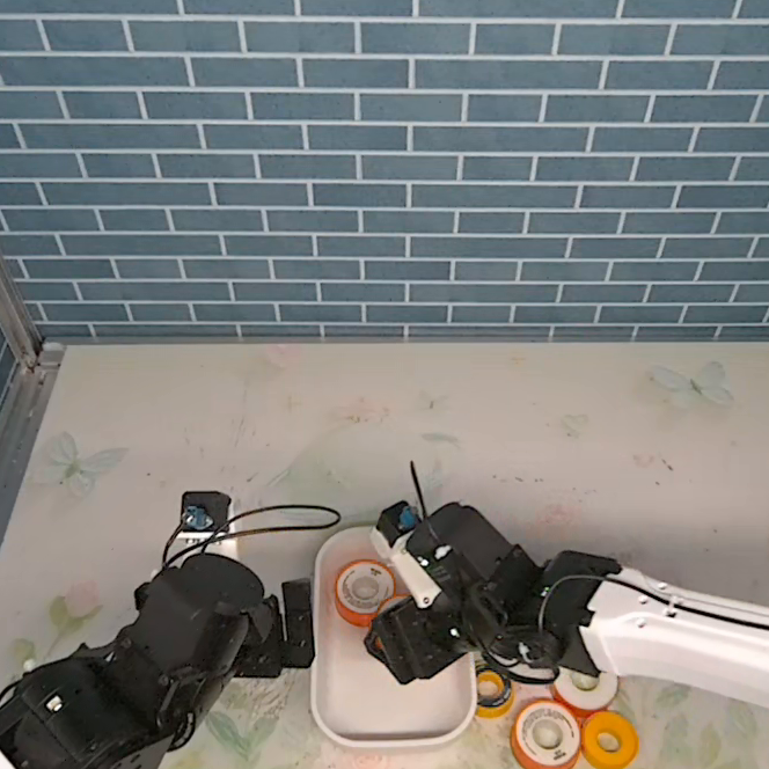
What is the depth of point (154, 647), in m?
0.527
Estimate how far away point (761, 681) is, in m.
0.512
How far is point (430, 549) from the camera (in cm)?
66.1
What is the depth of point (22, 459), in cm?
111.2
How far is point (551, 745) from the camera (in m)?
0.858
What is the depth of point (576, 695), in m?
0.886
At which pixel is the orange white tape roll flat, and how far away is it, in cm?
(546, 735), 87.1 cm
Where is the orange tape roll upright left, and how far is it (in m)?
(358, 603), 0.941 m
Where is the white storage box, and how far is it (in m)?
(358, 700), 0.898 m
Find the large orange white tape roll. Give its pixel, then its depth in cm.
(580, 690), 88.9 cm
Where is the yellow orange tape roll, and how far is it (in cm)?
(610, 744), 87.1 cm
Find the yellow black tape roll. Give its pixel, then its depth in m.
(495, 693), 0.902 m
